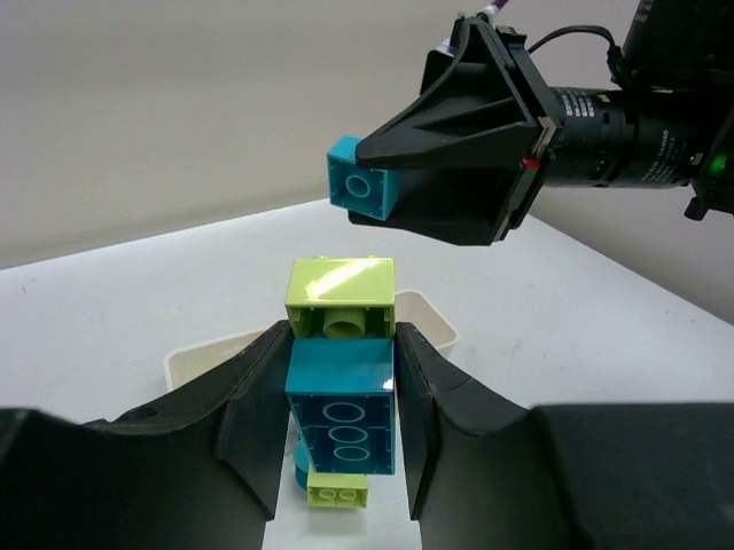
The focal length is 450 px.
What distance is there between the cyan brick near [341, 403] and the yellow-green brick near [341, 298]? [cm] Round it. Number only.
Answer:
3
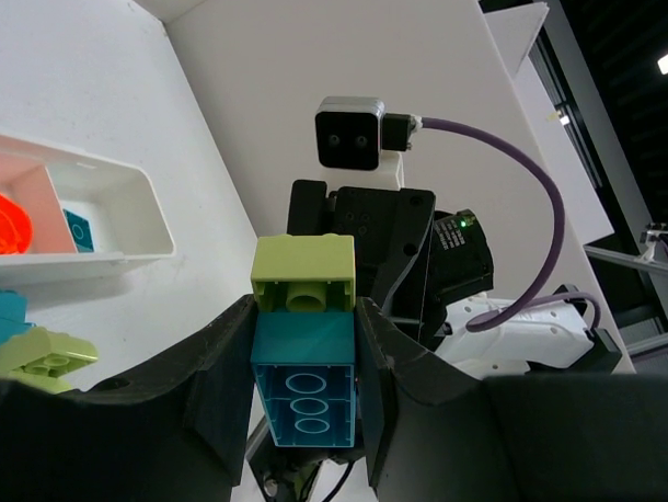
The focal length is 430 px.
What distance is there between the loose yellow-green lego near [46, 351] and the white tray near [87, 261]? [cm] Round it. Number only.
Answer:
9
